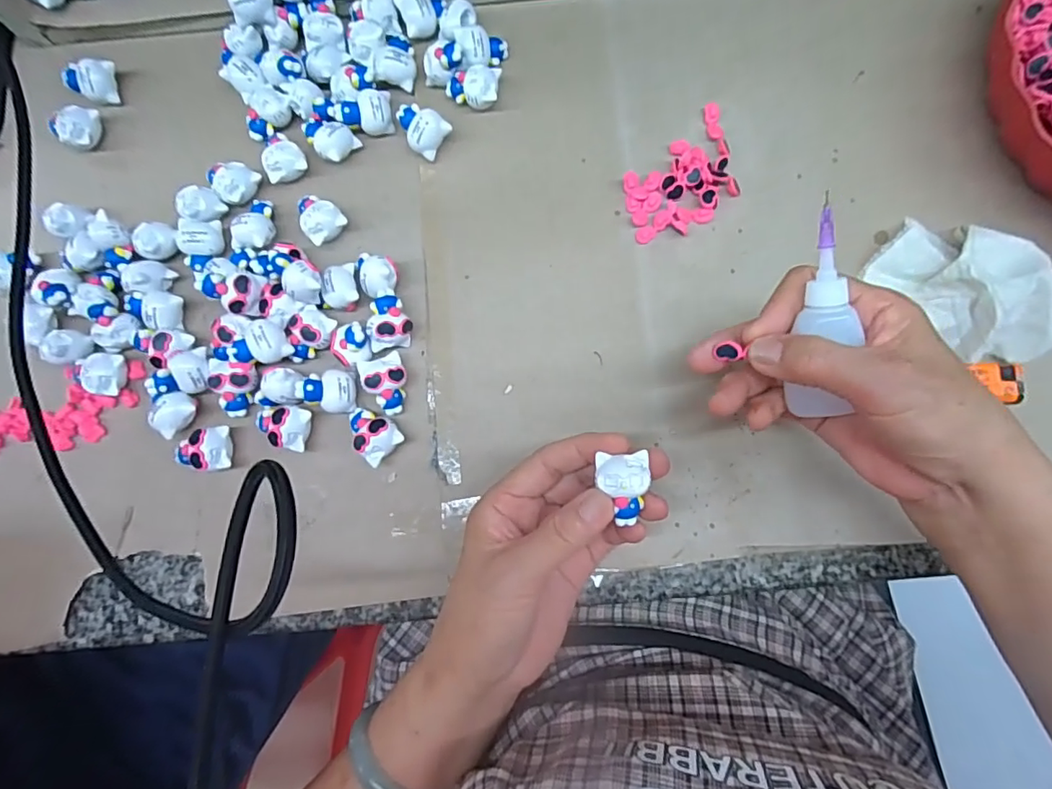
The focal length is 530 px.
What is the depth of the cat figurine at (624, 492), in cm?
24.8
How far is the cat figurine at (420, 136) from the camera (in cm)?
33.1
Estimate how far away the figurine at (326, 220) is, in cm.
32.8
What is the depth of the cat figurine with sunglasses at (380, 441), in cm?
30.7
